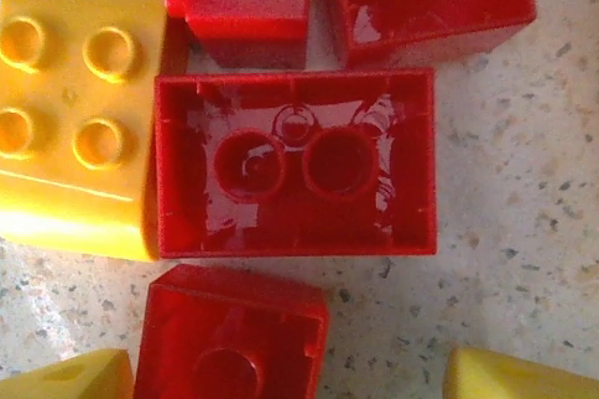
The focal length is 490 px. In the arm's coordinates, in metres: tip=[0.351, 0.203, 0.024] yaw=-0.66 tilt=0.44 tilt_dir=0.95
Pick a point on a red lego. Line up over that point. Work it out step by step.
Red lego: at (233, 345)
Going straight down, the gripper lands at: (287, 372)
Error right in the image ~ -0.009 m
Error up in the image ~ 0.008 m
Image right, in the arm's axes = (cos(yaw), sin(yaw)) = (cos(-0.66), sin(-0.66)) = (0.790, -0.613)
Image up, in the arm's axes = (-sin(yaw), cos(yaw)) = (0.613, 0.790)
Move = error right * image right + error up * image up = -0.009 * (0.790, -0.613) + 0.008 * (0.613, 0.790) = (-0.002, 0.012) m
New position = tip + move = (0.351, 0.203) + (-0.002, 0.012) = (0.349, 0.215) m
Length of the move = sqrt((-0.002)**2 + 0.012**2) = 0.012 m
Lined up already (within 0.02 m)? 0.012 < 0.02, so yes
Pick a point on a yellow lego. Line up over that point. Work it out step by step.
Yellow lego: at (84, 41)
Going straight down, the gripper lands at: (287, 372)
Error right in the image ~ -0.036 m
Error up in the image ~ 0.062 m
Image right, in the arm's axes = (cos(yaw), sin(yaw)) = (cos(-0.66), sin(-0.66)) = (0.790, -0.613)
Image up, in the arm's axes = (-sin(yaw), cos(yaw)) = (0.613, 0.790)
Move = error right * image right + error up * image up = -0.036 * (0.790, -0.613) + 0.062 * (0.613, 0.790) = (0.010, 0.071) m
New position = tip + move = (0.351, 0.203) + (0.010, 0.071) = (0.361, 0.274) m
Length of the move = sqrt(0.010**2 + 0.071**2) = 0.072 m
Lined up already (within 0.02 m)? 0.072 >= 0.02, so no
